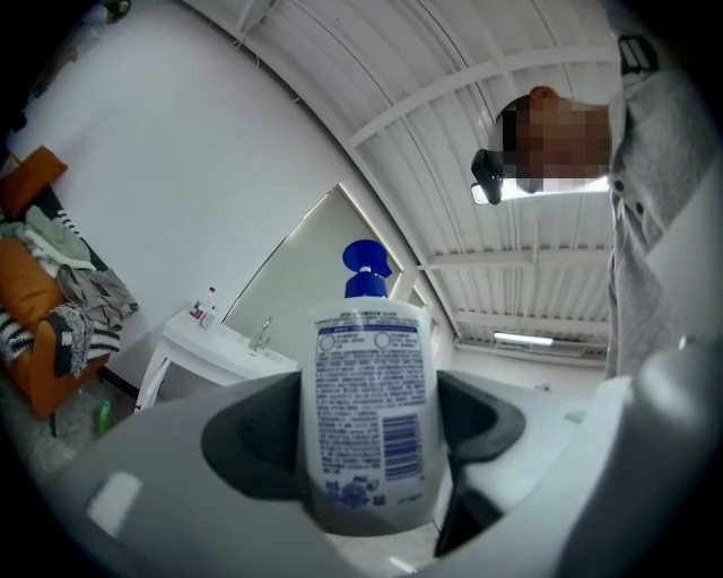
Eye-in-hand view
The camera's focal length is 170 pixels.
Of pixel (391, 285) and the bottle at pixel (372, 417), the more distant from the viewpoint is pixel (391, 285).
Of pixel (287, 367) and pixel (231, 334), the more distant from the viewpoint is pixel (287, 367).
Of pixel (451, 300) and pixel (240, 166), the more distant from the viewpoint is pixel (451, 300).
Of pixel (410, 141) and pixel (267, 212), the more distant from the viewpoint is pixel (410, 141).
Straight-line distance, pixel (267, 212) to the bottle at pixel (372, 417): 143 centimeters.
